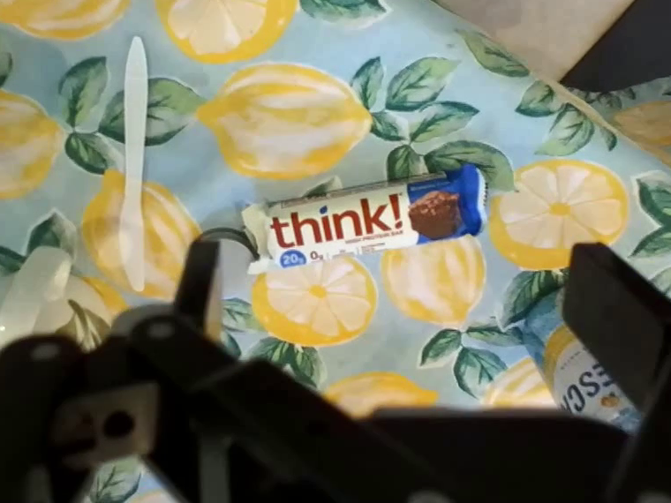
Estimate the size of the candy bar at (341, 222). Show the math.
Actual span: about 13.1 cm
Edge pixels: (254, 239), (485, 196)
Span in the image = sqrt((485 - 254)^2 + (239 - 196)^2) = 235 px
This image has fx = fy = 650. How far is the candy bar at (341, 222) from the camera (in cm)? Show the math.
Distance = focal length * actual span / span in the image = 650 * 13.1 / 235 = 36.2 cm
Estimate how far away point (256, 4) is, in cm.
32.7
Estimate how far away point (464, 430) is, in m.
0.093
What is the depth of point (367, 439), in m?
0.080
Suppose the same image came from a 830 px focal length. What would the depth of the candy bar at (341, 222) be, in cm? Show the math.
Distance = focal length * actual span / span in the image = 830 * 13.1 / 235 = 46.3 cm
